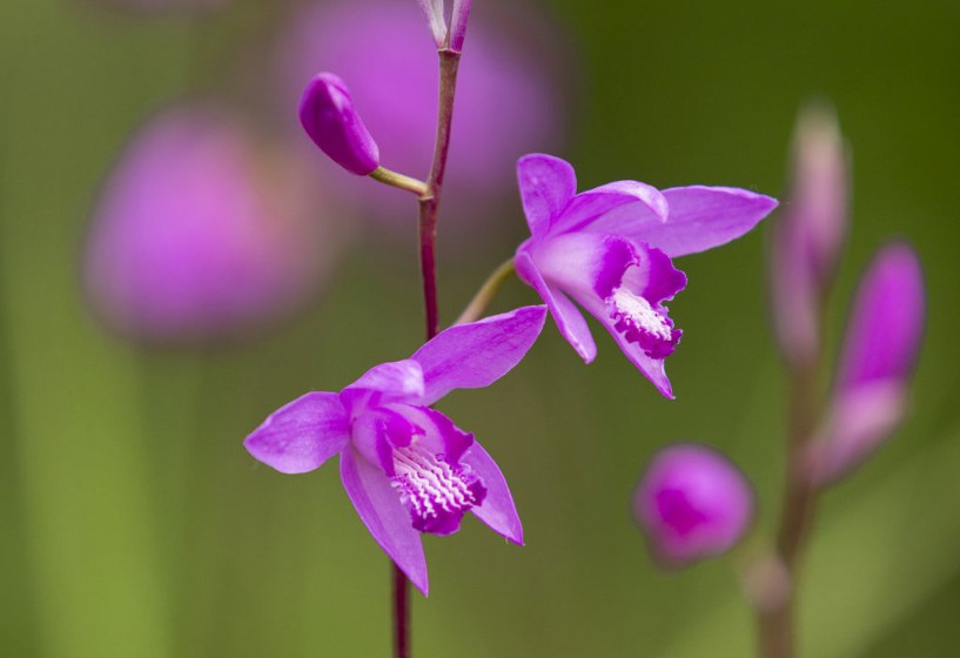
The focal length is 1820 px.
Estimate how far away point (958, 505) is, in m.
0.380
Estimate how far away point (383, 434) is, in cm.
25.1
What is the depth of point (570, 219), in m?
0.260
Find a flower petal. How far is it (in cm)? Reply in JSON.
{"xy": [690, 219], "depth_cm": 26.9}
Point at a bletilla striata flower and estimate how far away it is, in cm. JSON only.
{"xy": [409, 438], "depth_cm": 25.4}
